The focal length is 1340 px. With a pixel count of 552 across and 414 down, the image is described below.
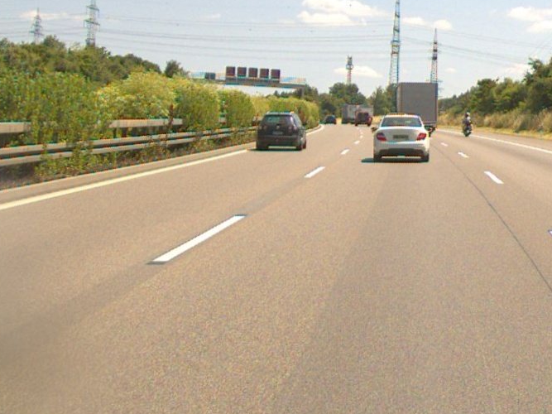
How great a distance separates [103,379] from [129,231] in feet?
32.0

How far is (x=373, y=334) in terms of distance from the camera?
9.51 meters

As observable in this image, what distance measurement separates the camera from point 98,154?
31561 millimetres

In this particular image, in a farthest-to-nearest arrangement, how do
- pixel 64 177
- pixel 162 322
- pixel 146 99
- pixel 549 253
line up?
pixel 146 99, pixel 64 177, pixel 549 253, pixel 162 322

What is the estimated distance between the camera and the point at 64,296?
37.7 feet

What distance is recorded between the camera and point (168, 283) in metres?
12.3

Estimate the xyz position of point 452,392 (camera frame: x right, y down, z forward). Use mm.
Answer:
(973, 979, 7433)

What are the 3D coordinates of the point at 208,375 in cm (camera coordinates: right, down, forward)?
(-37, 92, 797)

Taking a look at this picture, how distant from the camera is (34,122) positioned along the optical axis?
26535mm

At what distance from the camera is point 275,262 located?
13953mm

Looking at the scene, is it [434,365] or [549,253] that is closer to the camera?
[434,365]

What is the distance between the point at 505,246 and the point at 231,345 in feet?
22.6

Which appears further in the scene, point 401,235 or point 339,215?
point 339,215

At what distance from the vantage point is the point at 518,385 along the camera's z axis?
7615 millimetres

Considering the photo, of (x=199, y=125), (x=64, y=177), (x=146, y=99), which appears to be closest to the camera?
(x=64, y=177)

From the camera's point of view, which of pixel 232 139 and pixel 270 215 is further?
pixel 232 139

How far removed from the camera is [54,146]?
2773 cm

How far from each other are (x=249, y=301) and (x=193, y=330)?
4.65ft

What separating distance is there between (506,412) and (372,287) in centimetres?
495

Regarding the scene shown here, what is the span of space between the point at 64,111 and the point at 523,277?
17.6 m

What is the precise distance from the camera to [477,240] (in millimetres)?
16103

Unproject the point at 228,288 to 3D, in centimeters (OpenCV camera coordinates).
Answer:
(-40, 68, 1207)

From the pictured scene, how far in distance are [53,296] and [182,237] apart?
16.9ft
